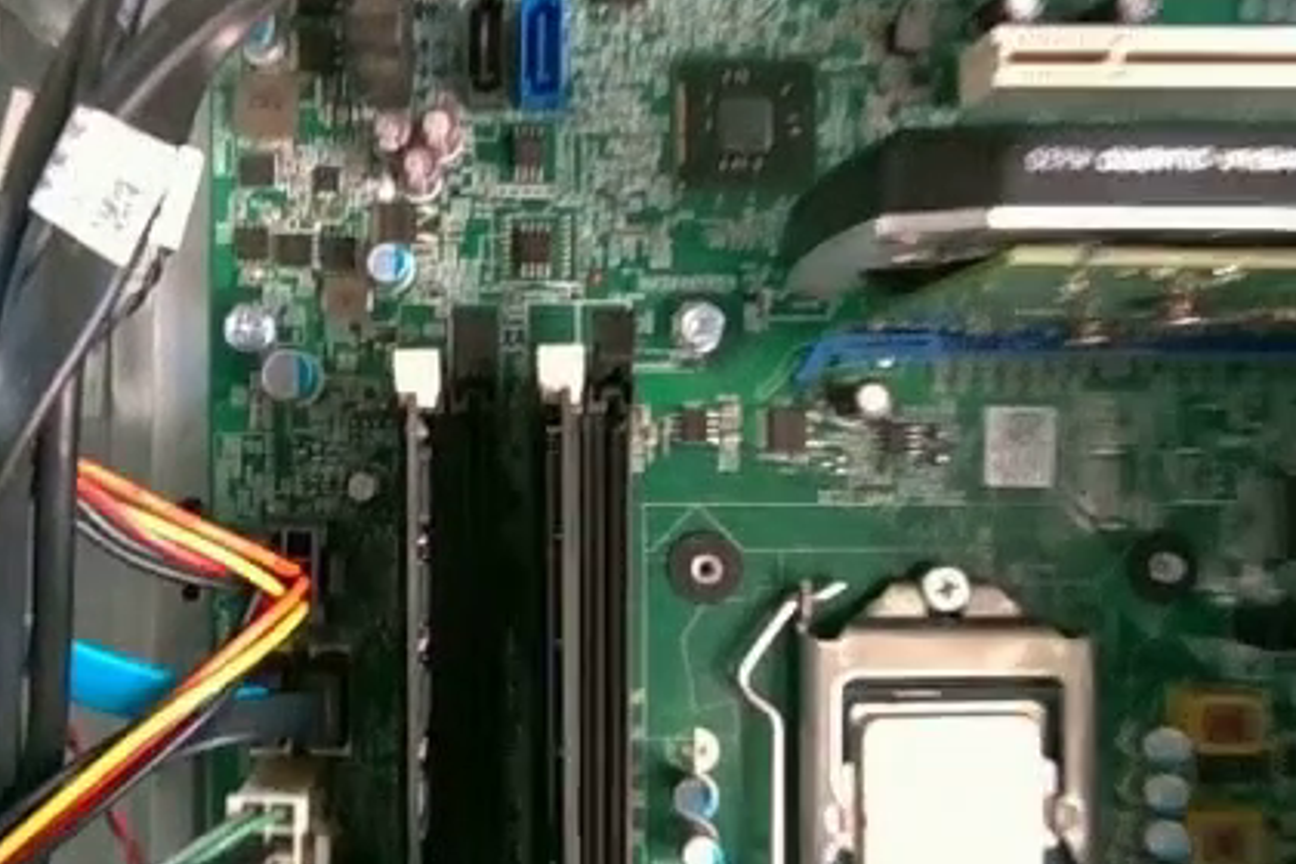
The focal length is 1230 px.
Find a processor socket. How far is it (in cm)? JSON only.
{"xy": [948, 735], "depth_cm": 19.1}
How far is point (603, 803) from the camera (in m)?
0.175
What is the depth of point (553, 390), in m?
0.176
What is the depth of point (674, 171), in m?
0.193
